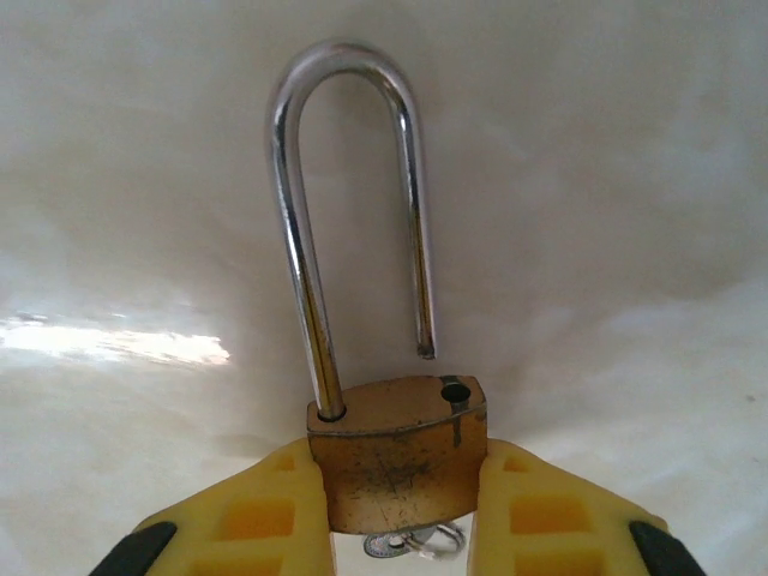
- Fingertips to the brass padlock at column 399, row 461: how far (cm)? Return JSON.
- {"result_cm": 1.7}
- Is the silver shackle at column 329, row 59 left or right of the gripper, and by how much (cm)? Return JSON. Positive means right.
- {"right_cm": -0.8}
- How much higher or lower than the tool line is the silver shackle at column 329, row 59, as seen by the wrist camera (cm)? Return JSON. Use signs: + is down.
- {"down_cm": -7.3}
